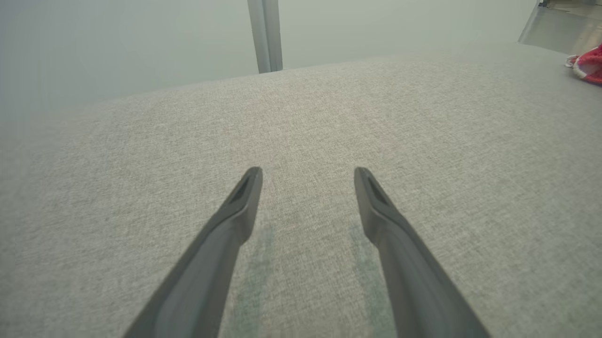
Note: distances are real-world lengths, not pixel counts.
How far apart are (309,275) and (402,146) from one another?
0.117 metres

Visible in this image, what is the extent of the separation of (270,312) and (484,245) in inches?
4.44

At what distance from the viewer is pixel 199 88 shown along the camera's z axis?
0.282m

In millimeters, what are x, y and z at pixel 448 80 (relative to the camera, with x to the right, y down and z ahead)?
(172, -95, 263)

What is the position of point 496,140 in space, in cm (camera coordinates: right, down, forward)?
(15.5, -1.7, 17.7)

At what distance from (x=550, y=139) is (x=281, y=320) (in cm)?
24.4

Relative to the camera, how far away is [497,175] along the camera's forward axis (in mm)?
151

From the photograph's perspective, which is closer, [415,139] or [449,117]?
[415,139]

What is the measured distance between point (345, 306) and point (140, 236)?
113 mm

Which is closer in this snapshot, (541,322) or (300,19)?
(541,322)

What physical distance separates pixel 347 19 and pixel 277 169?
0.619m

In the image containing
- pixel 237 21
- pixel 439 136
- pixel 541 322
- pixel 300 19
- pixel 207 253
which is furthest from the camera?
pixel 300 19

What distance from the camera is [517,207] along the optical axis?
0.435 feet

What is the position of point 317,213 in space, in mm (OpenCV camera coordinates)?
(10, 30, 132)

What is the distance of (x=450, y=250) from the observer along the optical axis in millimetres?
115

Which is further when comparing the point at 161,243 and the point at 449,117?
the point at 449,117

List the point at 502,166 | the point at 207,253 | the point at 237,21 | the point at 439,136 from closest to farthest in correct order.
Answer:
1. the point at 207,253
2. the point at 502,166
3. the point at 439,136
4. the point at 237,21

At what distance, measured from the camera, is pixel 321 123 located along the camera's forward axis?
198 millimetres

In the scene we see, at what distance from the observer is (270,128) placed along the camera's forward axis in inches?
7.71

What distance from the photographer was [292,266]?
4.40 inches

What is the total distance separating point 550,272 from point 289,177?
0.482ft

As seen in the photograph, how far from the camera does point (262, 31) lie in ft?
1.854

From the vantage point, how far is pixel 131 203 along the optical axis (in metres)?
0.141
